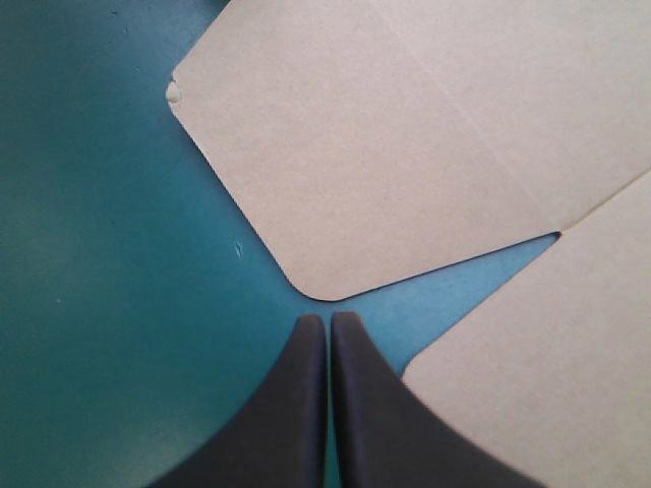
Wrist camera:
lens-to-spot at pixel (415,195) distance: 20.8cm
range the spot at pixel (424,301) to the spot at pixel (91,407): 13.6cm
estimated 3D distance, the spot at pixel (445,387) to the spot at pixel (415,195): 7.5cm
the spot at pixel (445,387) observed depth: 18.6cm
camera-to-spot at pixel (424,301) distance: 19.6cm
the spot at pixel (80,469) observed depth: 19.2cm
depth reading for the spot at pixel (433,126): 21.6cm
